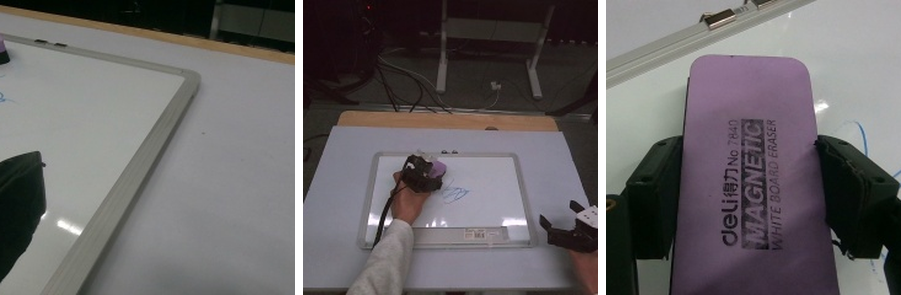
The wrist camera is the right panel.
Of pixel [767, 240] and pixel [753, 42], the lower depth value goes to pixel [767, 240].
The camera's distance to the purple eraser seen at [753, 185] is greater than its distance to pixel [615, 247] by 34 mm.
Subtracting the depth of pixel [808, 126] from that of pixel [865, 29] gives 72 mm.
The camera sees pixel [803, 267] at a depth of 76 mm.
